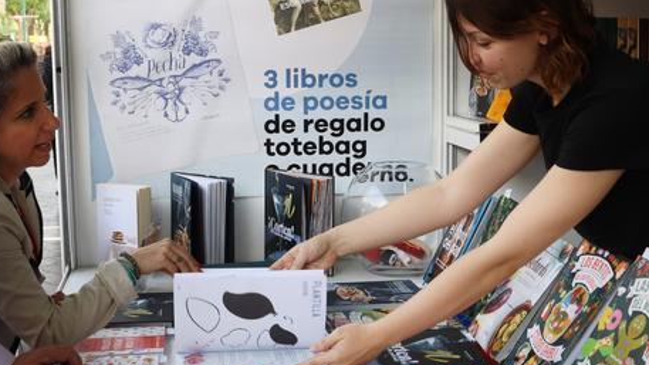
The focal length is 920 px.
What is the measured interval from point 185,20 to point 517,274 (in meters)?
1.57

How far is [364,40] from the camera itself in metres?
3.17

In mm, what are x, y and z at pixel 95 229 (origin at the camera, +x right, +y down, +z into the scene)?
(-781, 160, 3144)

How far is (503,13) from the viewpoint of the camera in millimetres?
1652

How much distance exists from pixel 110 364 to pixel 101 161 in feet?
4.27

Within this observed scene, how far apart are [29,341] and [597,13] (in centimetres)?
223

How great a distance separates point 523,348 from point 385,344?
311 mm

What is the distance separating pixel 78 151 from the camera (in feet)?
10.2

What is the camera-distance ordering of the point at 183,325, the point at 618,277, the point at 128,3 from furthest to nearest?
the point at 128,3
the point at 183,325
the point at 618,277

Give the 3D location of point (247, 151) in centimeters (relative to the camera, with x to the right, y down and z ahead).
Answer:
(-26, -11, 317)

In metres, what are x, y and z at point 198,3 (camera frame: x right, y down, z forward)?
(-0.42, -0.60, 3.08)

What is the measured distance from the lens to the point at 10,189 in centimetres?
211

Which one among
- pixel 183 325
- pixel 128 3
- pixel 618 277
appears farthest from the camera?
pixel 128 3

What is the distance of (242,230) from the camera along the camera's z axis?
3230 mm

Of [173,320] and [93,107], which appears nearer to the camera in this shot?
[173,320]

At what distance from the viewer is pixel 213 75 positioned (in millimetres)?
3119

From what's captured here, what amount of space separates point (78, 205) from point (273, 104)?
2.45ft

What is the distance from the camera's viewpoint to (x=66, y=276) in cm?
304

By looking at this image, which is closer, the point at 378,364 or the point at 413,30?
the point at 378,364

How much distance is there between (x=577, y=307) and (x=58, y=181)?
6.51 feet

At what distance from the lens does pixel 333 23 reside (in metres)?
3.14

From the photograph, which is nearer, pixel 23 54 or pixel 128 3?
pixel 23 54

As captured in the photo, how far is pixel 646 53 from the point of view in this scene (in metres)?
2.99
